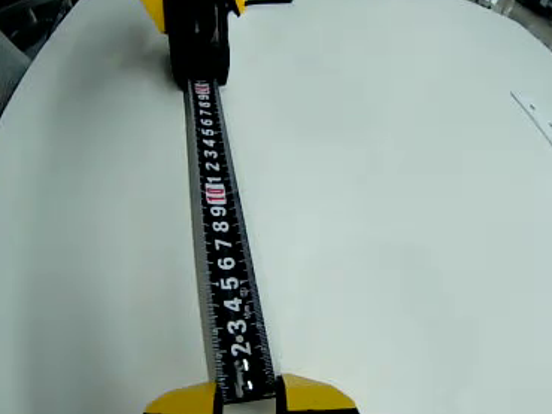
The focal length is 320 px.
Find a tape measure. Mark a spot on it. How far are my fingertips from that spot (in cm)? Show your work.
Where the fingertips would meet: pixel (263, 376), depth ≈ 12.5 cm
Tape measure: pixel (233, 314), depth ≈ 13.2 cm
Forward = object depth − fingertip depth = 13.2 − 12.5 = 0.7 cm
Right of the fingertips ≈ -1.3 cm
Down from the fingertips ≈ -2.6 cm
Distance = √(forward² + right² + down²) = √(0.7² + (-1.3)² + (-2.6)²) = 3.0 cm
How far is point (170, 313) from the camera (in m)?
0.142
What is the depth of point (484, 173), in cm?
19.3
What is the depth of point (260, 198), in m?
0.174
